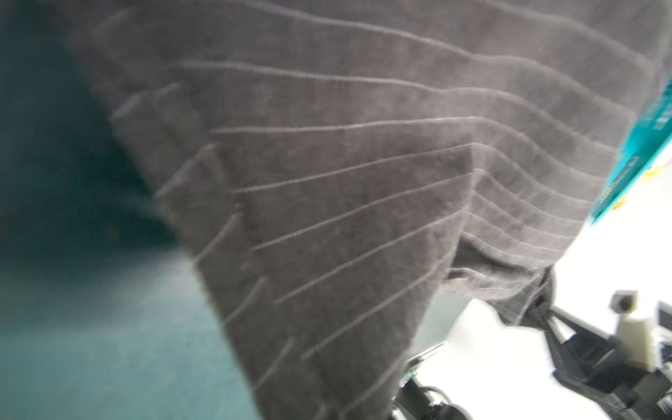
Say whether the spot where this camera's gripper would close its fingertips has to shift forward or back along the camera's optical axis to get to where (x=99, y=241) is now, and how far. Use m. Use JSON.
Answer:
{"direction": "back", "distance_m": 0.030}

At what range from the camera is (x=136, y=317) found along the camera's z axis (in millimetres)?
81

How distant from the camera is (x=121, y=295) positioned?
74mm

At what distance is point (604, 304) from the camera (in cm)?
52.6

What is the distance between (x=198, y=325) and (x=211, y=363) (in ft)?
0.10

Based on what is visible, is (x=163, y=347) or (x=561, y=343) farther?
(x=561, y=343)

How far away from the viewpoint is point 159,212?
0.229 feet

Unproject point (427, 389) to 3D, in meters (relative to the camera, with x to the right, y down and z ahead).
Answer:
(0.190, 0.345, 0.473)

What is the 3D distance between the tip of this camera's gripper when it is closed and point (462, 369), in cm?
76.1

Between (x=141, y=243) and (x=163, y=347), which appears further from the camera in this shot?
(x=163, y=347)

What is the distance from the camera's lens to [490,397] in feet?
2.00

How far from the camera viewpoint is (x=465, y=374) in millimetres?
646

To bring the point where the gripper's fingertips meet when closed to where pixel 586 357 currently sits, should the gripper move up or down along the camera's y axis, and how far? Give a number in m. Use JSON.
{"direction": "down", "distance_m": 0.120}

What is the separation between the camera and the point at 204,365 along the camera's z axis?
112mm

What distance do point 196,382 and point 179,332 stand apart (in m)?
0.04

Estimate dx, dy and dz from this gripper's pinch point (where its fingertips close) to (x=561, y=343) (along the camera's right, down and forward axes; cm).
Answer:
(28.7, 11.1, 20.0)

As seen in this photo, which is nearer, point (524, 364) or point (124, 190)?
point (124, 190)

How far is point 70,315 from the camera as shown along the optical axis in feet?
0.22

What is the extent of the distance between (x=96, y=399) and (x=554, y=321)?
439 millimetres

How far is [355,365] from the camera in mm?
73

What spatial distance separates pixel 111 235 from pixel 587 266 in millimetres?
830

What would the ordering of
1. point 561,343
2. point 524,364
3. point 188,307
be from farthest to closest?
1. point 524,364
2. point 561,343
3. point 188,307

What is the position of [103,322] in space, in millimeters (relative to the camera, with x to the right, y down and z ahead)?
(-73, 35, 75)

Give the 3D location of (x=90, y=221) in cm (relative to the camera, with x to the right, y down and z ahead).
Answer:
(-6.3, 0.4, 6.1)

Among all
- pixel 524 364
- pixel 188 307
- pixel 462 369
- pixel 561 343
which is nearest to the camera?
pixel 188 307

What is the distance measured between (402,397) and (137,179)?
55.3 centimetres
